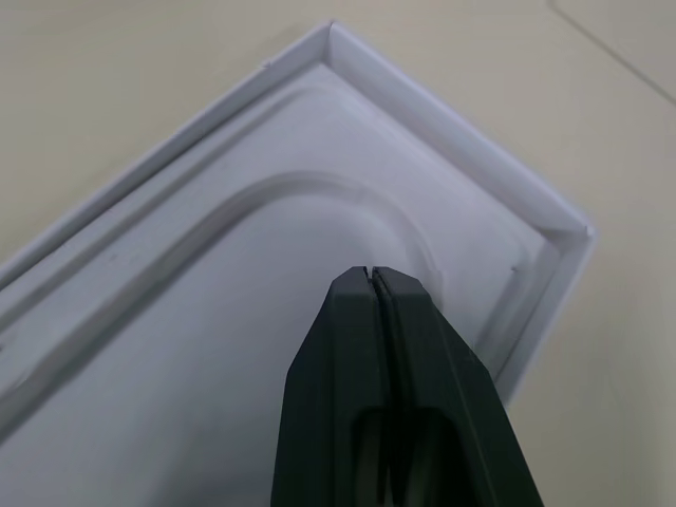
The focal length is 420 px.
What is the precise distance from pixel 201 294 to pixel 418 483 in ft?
0.189

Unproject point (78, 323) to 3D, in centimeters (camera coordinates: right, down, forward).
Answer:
(-5.0, 1.4, 8.2)

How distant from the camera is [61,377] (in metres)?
0.079

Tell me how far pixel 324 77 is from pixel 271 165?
3.3cm

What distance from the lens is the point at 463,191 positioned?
0.376 ft

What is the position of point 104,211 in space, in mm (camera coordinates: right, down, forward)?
(-50, -9, 90)

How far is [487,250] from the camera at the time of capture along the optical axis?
10.8 cm

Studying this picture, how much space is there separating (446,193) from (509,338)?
41 mm

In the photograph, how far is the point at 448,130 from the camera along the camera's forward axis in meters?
0.112

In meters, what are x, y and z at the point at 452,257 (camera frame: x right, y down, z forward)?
(0.031, 0.001, 0.107)

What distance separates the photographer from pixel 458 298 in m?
0.104

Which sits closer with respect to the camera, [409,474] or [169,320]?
[409,474]

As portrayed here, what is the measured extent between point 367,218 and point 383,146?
0.88 inches

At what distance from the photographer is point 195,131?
103 millimetres

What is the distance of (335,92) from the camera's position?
118 mm

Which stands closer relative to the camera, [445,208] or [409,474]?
[409,474]

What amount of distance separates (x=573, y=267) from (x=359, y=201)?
0.193 feet

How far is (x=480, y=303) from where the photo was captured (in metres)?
0.103

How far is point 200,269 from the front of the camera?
3.69 inches

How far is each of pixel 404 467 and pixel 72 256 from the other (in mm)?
75
